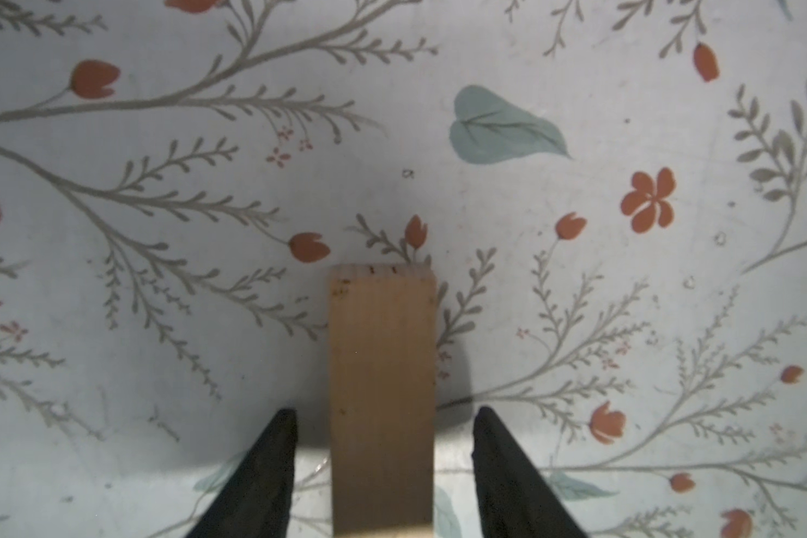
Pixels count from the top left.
Operator: you're the gripper. is the tan wooden plank near (x=372, y=434) less than 3 centimetres from your fingertips?
Robot: yep
